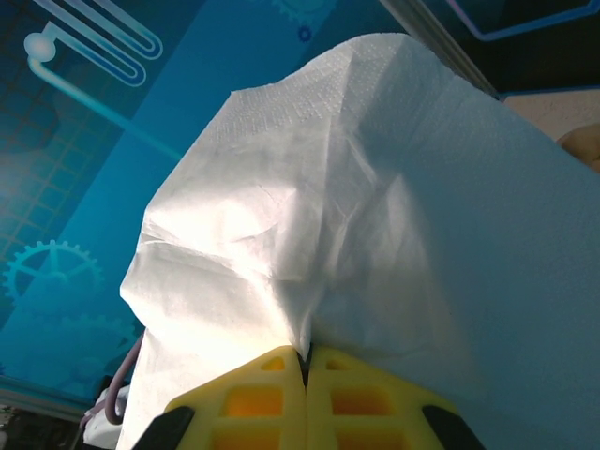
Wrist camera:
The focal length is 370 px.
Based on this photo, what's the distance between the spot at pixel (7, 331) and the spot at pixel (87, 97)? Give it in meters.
Roughly 0.437 meters

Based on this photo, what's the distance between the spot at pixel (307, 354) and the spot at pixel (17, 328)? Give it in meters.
Roughly 0.777 meters

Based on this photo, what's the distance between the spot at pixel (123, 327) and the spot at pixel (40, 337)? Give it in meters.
Roughly 0.138 meters

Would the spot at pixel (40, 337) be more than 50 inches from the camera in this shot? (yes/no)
No

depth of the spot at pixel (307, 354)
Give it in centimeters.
Roughly 8.3 centimeters

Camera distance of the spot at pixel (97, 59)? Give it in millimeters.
Roughly 590 millimeters

